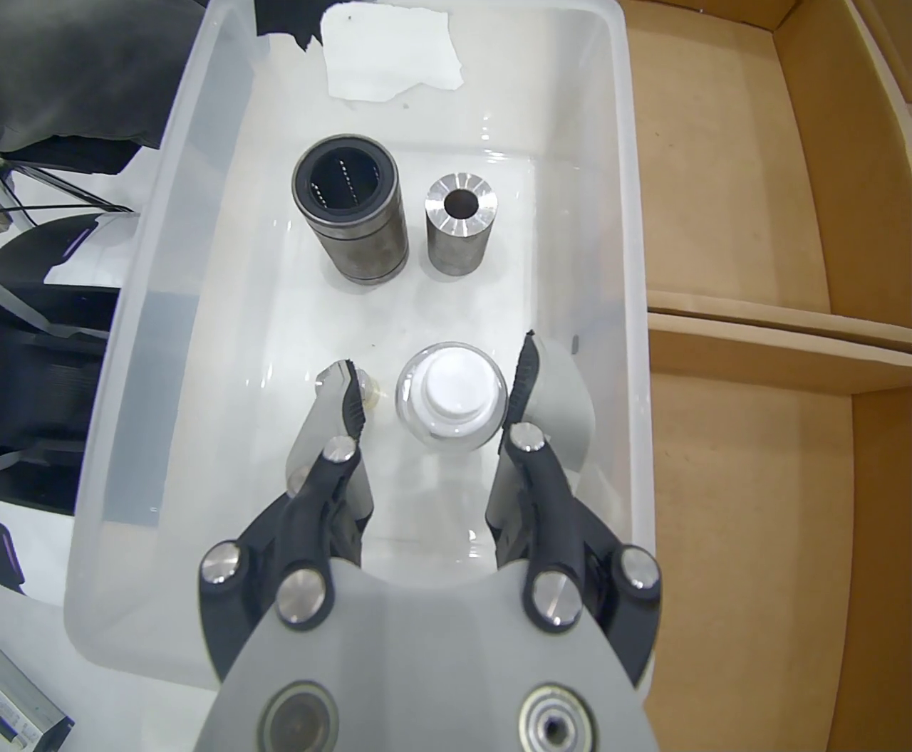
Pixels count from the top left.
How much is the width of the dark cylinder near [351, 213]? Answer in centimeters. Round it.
It's about 5 centimeters across.
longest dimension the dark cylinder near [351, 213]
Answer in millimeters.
79 millimeters, roughly.
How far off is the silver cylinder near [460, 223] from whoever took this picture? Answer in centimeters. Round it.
18 centimeters or so.
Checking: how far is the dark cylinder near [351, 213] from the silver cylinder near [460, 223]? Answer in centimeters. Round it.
It's about 6 centimeters.
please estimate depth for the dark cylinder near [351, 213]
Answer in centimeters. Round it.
Its depth is about 16 centimeters.
